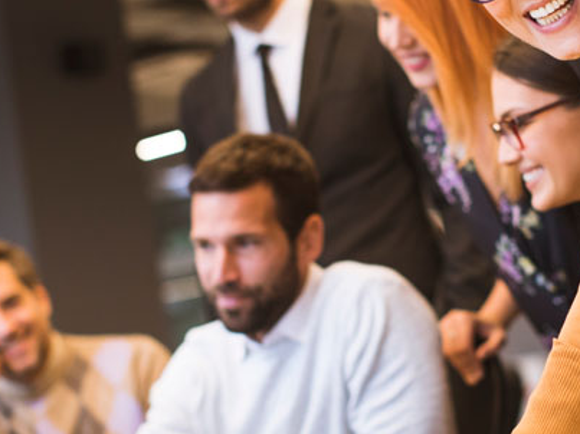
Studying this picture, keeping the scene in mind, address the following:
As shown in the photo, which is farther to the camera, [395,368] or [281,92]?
[281,92]

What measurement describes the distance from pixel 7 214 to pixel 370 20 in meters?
4.00

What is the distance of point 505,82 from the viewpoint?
2.09m

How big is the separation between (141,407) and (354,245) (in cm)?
76

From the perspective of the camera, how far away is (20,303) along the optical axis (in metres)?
3.46

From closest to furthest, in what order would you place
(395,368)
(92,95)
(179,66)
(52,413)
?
(395,368)
(52,413)
(92,95)
(179,66)

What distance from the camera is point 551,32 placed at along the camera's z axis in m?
1.49

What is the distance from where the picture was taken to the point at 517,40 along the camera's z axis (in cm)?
212

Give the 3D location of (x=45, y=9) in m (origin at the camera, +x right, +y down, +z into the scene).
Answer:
(-1.23, -1.05, 6.97)

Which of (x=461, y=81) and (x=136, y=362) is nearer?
(x=461, y=81)

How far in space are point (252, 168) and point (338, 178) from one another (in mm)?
600

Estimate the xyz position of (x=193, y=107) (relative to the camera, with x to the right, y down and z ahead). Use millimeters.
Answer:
(-235, -270, 3353)

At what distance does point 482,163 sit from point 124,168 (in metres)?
4.97

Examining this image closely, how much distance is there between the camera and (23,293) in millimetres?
3473

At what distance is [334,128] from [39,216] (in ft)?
12.8

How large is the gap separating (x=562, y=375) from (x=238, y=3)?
2053mm

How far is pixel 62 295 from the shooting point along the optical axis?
6749mm

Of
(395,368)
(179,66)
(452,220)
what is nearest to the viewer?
(395,368)

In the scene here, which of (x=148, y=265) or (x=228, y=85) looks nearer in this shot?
(x=228, y=85)

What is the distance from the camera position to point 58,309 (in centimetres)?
675

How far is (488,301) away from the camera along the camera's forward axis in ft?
8.94

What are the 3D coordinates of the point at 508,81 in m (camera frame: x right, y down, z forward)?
(0.34, -0.21, 2.08)

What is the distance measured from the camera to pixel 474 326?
244 centimetres
